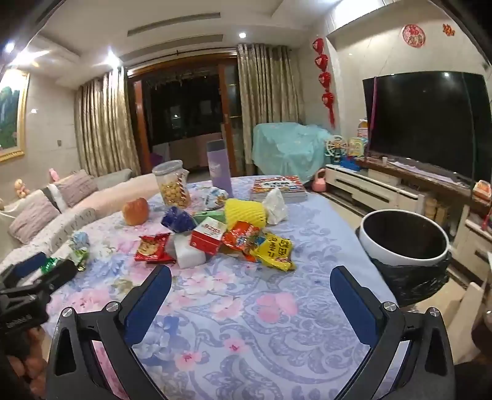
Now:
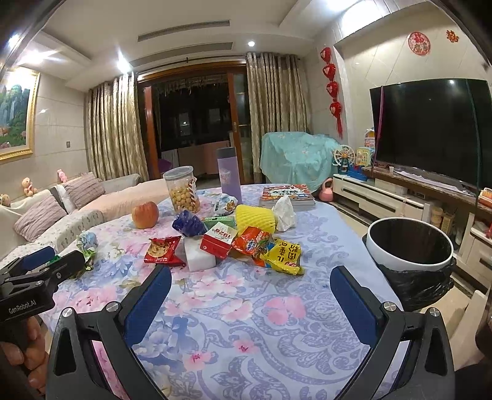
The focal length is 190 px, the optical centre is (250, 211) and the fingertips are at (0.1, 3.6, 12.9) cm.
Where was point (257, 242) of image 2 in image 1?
[247, 236]
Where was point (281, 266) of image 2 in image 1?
[271, 262]
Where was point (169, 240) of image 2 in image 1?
[159, 237]
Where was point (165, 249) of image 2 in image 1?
[155, 246]
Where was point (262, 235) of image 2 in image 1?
[252, 229]
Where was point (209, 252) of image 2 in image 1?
[199, 248]
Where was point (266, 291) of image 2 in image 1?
[256, 287]
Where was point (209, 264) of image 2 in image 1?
[199, 260]
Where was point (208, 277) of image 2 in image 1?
[199, 274]
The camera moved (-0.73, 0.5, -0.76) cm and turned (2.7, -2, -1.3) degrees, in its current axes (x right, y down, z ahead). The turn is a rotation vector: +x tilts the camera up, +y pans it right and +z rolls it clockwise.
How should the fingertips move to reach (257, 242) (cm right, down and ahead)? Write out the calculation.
Match in image 1: (247, 236)
Lens distortion: small
With the camera's turn undone = (247, 236) rotated by (-2.7, 2, 1.3) degrees = (253, 245)
Shift in x = 253 - 257 = -4 px, too small to triangulate
Depth: about 32.3 cm
Right of the camera = (x - centre x) * depth / focal length = (257 - 250) * 32.3 / 190 = 1.2 cm
Down from the camera = (y - centre y) * depth / focal length = (242 - 211) * 32.3 / 190 = 5.3 cm
From the fingertips = (right, down, depth) - fingertips = (1.2, 5.3, 32.3) - (0.1, 3.6, 12.9) = (1.1, 1.7, 19.4) cm
Between the fingers? no
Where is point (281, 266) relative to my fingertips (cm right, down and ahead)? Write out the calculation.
Match in image 1: (271, 262)
Lens distortion: small
With the camera's turn undone = (271, 262) rotated by (-2.7, 2, 1.3) degrees = (277, 273)
Shift in y = 273 - 266 = 7 px, too small to triangulate
Depth: about 25.8 cm
Right of the camera: about 4.4 cm
Down from the camera: about 7.8 cm
From the fingertips = (right, down, depth) - fingertips = (4.4, 7.8, 25.8) - (0.1, 3.6, 12.9) = (4.3, 4.2, 12.9) cm
Between the fingers? no
